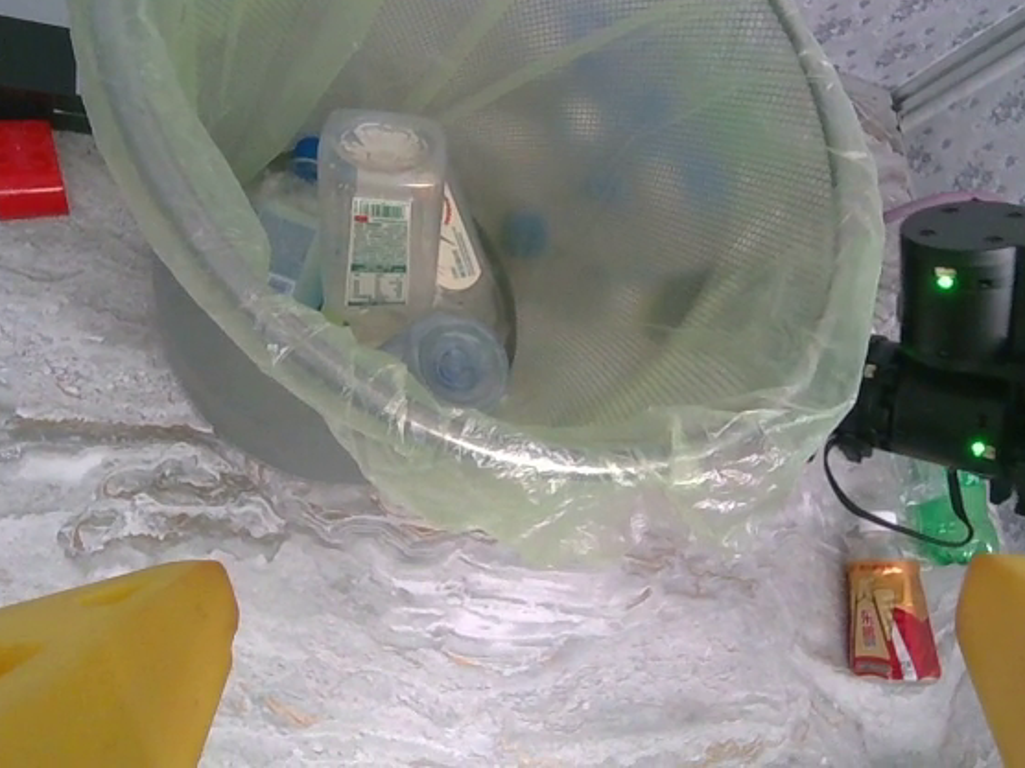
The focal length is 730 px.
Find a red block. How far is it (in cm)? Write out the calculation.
Location: (26, 186)
Edge pixels: (15, 122), (30, 217)
Span in the image = sqrt((30 - 15)**2 + (217 - 122)**2) = 96 px
True span ~ 5.0 cm
Distance = focal length * true span / span in the image = 730 * 5.0 / 96 = 38.0 cm
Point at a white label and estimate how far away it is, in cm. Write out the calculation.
Location: (378, 247)
Edge pixels: (351, 251), (408, 256)
Span in the image = sqrt((408 - 351)**2 + (256 - 251)**2) = 57 px
True span ~ 2.7 cm
Distance = focal length * true span / span in the image = 730 * 2.7 / 57 = 34.6 cm
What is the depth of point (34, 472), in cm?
35.5
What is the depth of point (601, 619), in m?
0.491
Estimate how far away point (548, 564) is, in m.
0.255
